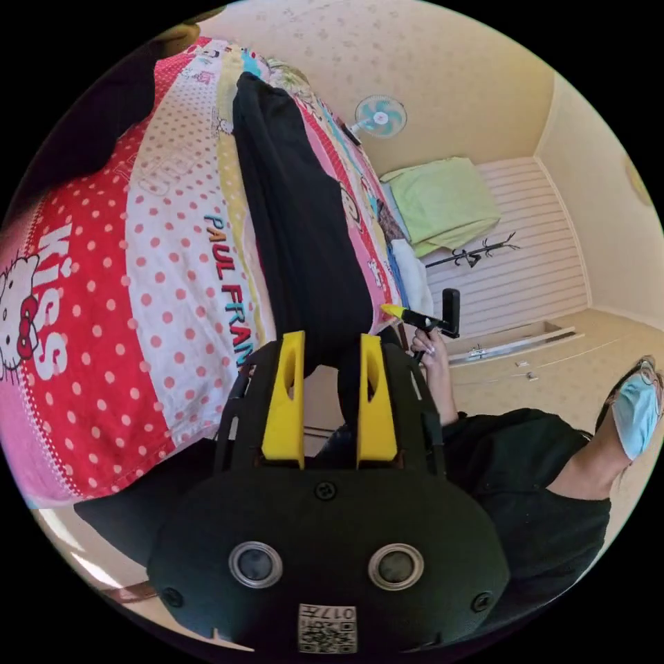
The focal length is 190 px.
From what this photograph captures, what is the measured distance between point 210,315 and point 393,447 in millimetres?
160

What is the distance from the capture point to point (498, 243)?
1.59 metres

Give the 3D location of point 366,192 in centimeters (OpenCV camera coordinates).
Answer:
(14.0, -67.5, 74.4)

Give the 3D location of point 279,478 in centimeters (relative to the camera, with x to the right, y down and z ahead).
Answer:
(-1.7, 4.1, 4.8)

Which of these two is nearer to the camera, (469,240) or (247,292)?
(247,292)

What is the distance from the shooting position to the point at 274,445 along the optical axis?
63 mm

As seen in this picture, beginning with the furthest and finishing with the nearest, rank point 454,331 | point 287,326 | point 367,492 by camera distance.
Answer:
point 454,331, point 287,326, point 367,492

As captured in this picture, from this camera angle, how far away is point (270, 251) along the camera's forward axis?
8.60 inches

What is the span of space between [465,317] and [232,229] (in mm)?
2537

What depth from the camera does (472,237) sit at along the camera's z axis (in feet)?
5.40

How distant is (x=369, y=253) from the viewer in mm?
569

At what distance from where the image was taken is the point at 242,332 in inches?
6.76

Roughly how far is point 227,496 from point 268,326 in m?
0.18

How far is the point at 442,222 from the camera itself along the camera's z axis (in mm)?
1632

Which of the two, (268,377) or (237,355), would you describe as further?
(237,355)

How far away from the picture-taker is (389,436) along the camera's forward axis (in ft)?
0.22

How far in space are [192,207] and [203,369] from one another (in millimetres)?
153

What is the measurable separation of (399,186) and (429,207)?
0.40m

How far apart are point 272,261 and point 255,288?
0.05 m

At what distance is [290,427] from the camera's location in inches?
2.72

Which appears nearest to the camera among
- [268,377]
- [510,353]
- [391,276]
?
[268,377]

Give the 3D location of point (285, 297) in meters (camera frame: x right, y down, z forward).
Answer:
(-0.062, -0.052, 0.233)

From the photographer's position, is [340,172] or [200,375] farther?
[340,172]
